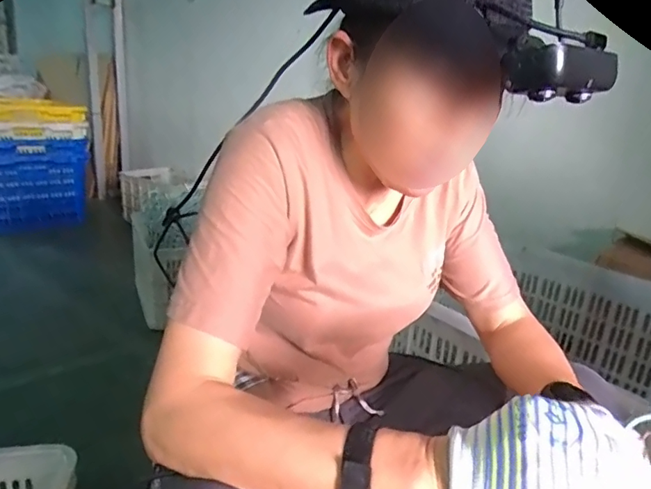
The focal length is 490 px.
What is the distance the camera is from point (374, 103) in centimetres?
48.2

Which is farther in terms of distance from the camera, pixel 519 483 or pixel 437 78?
pixel 437 78

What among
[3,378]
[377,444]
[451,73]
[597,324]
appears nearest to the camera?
[377,444]

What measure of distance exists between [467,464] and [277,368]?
1.160 ft

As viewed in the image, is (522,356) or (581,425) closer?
(581,425)

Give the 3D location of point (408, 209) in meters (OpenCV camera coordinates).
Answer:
(0.109, -0.046, 0.644)

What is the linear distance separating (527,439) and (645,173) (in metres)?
1.573

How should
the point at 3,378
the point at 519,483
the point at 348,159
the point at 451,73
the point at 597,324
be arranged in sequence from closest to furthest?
the point at 519,483
the point at 451,73
the point at 348,159
the point at 597,324
the point at 3,378

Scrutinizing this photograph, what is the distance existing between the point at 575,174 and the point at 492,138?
1.078 ft

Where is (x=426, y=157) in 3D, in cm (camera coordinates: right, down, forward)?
(9.9, -8.5, 47.9)

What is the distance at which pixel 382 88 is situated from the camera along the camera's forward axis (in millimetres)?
467

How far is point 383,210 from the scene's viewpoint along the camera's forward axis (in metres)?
0.633

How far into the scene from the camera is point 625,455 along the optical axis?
1.028 feet

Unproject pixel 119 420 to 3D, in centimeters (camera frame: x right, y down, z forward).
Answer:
(-68.7, 58.7, 164.7)

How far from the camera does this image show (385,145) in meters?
0.488

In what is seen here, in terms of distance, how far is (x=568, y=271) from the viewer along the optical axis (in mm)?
1339

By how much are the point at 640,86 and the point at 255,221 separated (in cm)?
141.9

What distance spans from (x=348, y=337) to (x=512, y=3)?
0.411 metres

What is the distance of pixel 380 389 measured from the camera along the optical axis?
748mm

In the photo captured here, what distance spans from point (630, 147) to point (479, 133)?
4.317ft

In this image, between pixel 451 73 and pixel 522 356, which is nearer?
pixel 451 73

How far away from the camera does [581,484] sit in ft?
0.963

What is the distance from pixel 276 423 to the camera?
0.380 m
